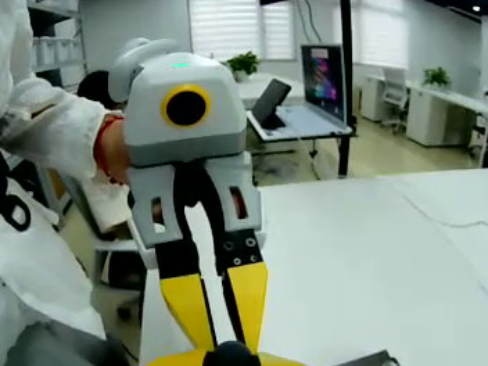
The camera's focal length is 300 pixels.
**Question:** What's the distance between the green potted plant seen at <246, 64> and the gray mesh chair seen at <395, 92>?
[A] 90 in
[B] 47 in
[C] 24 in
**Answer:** A

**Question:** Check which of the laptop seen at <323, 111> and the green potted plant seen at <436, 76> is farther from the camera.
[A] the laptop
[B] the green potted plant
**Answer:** B

